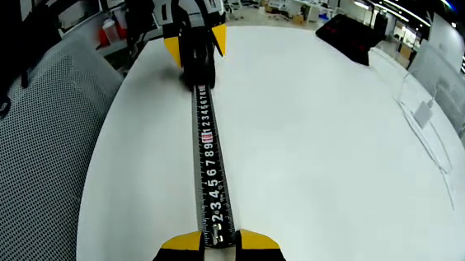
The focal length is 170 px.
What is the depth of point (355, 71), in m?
0.292
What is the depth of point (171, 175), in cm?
16.3
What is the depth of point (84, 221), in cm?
13.1
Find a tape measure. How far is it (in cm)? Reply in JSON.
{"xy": [217, 227], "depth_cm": 11.8}
